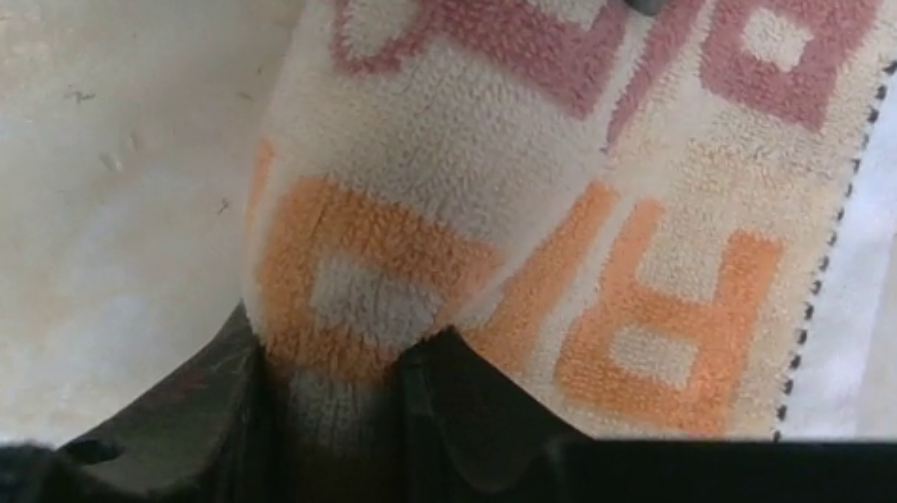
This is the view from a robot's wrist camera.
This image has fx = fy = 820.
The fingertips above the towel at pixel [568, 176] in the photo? No.
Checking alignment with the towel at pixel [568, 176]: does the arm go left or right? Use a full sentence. Compared with the jaws, the towel at pixel [568, 176] is off to the right.
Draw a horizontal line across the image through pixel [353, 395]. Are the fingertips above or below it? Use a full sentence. In the image, the fingertips are above pixel [353, 395].
